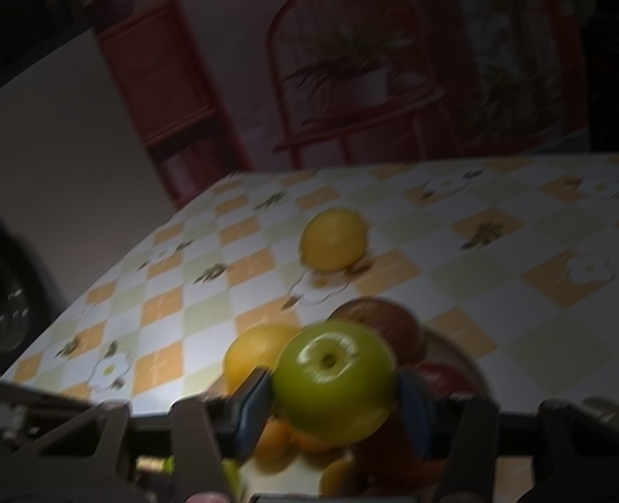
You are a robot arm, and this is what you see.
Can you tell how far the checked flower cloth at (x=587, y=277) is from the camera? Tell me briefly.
Roughly 27.1 cm from the viewpoint.
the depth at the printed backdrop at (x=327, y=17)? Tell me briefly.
About 89.1 cm.
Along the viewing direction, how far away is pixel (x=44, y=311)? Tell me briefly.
Estimated at 118.3 cm.
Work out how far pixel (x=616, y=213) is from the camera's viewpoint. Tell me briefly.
31.7 cm from the camera.
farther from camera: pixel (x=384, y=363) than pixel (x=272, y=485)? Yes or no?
no
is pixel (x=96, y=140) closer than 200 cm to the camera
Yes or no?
yes
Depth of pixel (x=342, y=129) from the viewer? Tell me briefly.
Roughly 102.1 cm.
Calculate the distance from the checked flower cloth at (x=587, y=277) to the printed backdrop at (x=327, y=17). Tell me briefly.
roughly 85.1 cm
